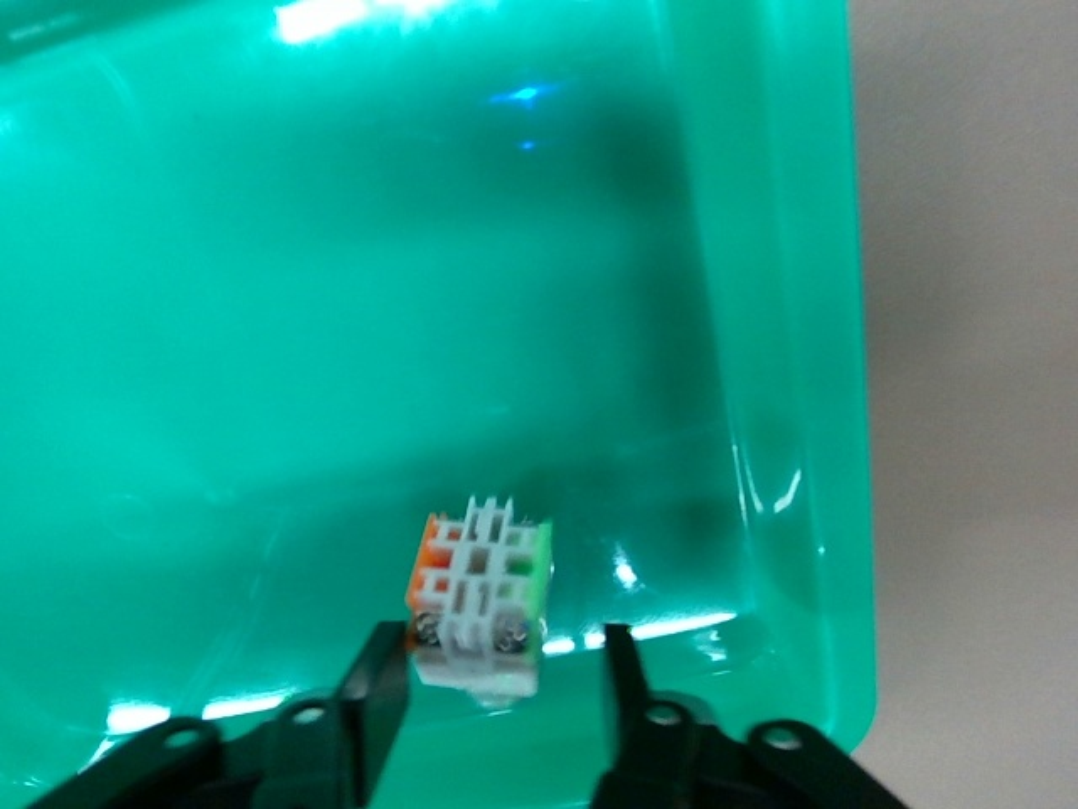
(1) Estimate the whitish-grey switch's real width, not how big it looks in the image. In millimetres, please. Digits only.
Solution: 34
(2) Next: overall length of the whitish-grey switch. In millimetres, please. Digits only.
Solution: 49
